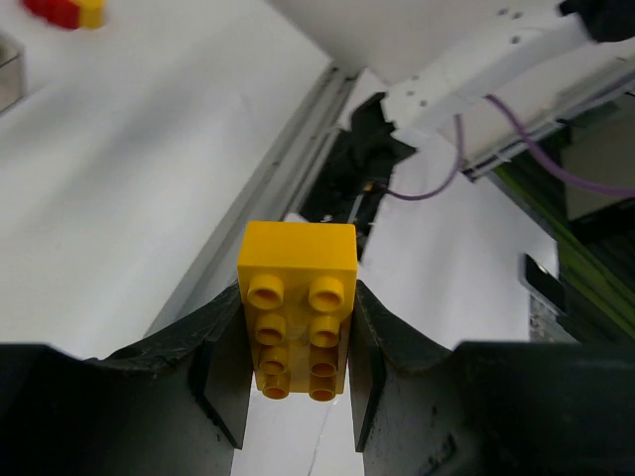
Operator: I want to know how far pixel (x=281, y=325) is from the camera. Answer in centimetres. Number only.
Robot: 11.3
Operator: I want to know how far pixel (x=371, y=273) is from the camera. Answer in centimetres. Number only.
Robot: 55.7
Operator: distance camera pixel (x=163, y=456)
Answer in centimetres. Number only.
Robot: 6.5
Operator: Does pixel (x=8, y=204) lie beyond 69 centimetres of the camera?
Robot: no
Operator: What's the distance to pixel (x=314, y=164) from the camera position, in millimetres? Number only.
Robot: 587
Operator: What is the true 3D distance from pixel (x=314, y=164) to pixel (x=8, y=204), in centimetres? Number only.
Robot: 37.3
